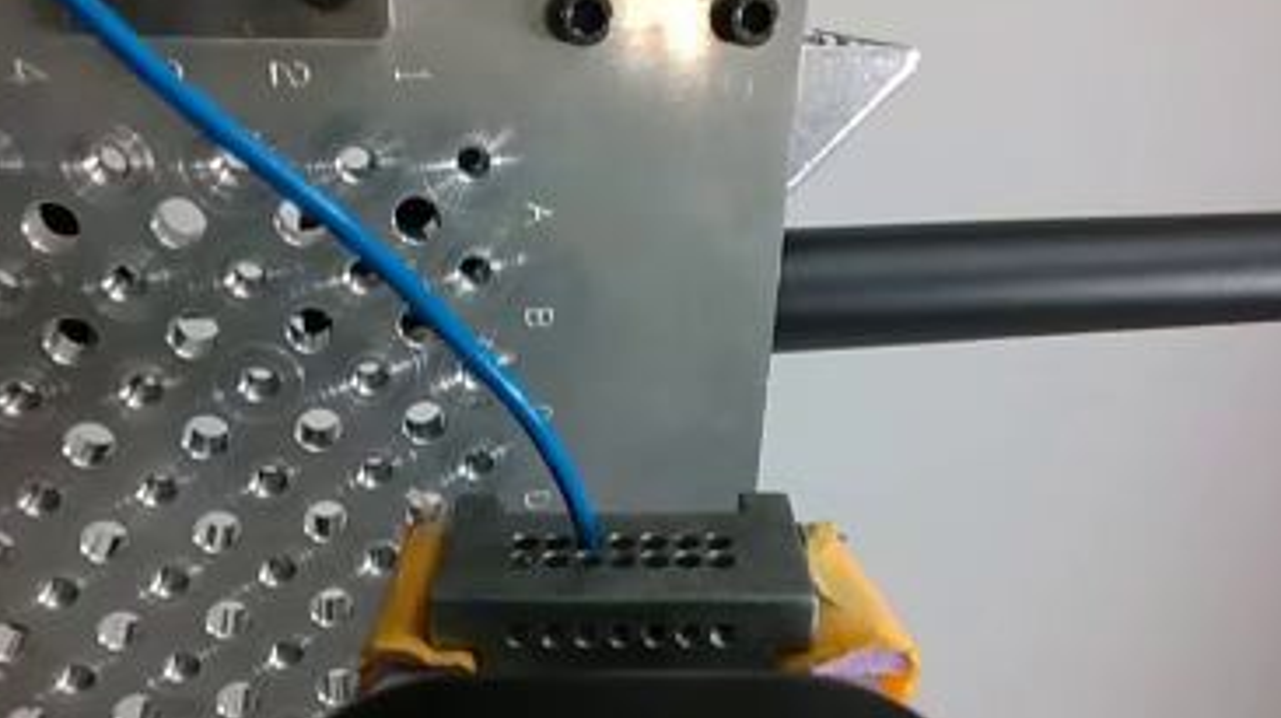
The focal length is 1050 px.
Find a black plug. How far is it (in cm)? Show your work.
Location: (628, 569)
Endpoints: (432, 581), (810, 581)
Size in the image = 810 - 432 = 378 px
True size ~ 4.0 cm
Depth = focal length * true size / size in the image = 1050 * 4.0 / 378 = 11.1 cm
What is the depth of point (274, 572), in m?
0.212
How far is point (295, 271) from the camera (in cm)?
18.8
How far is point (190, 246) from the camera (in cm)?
18.2
